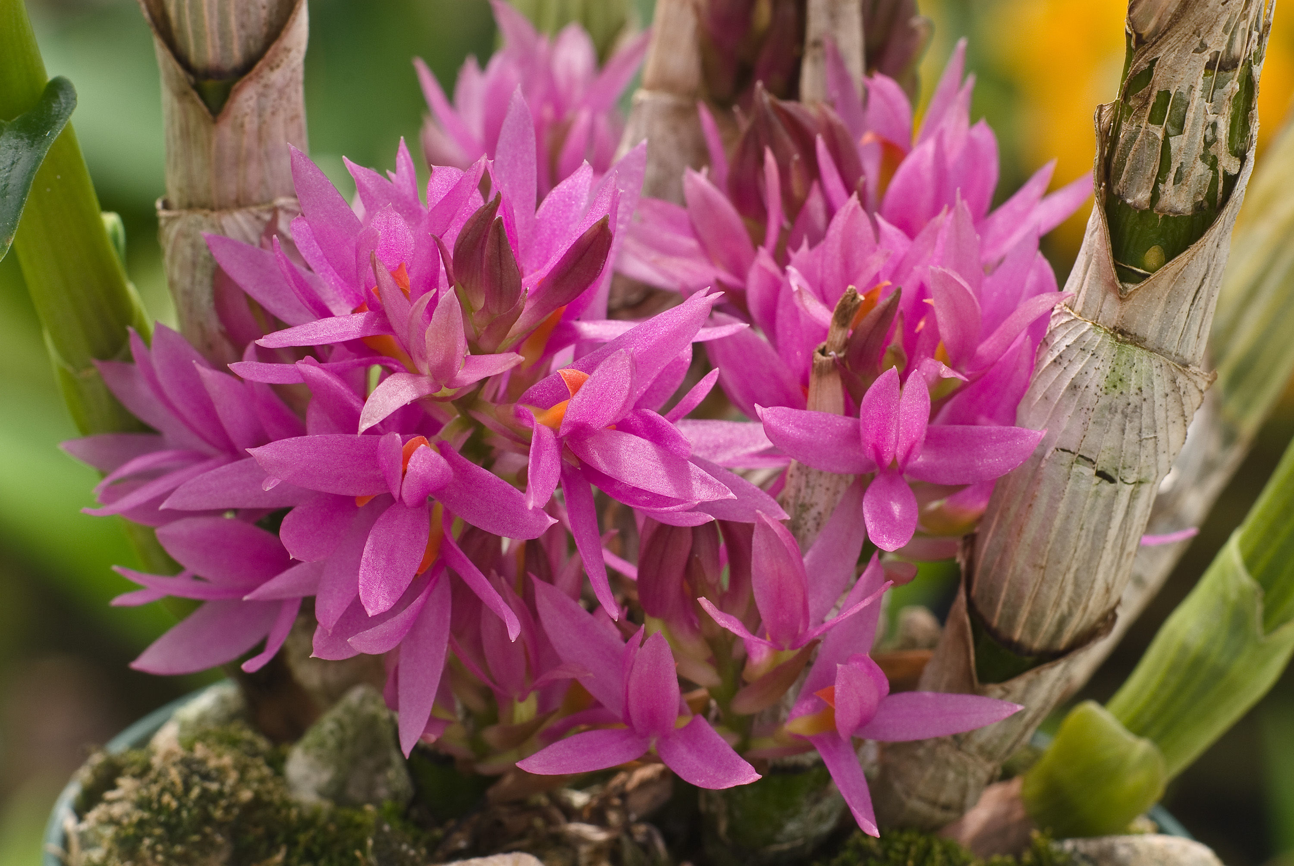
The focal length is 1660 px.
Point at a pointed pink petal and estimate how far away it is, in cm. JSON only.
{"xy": [423, 664], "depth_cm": 14.0}
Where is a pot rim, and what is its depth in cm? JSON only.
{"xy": [164, 711], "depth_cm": 20.7}
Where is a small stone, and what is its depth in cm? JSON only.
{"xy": [351, 755], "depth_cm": 18.8}
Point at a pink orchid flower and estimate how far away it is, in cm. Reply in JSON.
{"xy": [897, 451], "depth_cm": 14.2}
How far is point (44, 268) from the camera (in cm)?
16.4
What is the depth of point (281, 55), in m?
0.163
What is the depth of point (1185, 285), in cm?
14.3
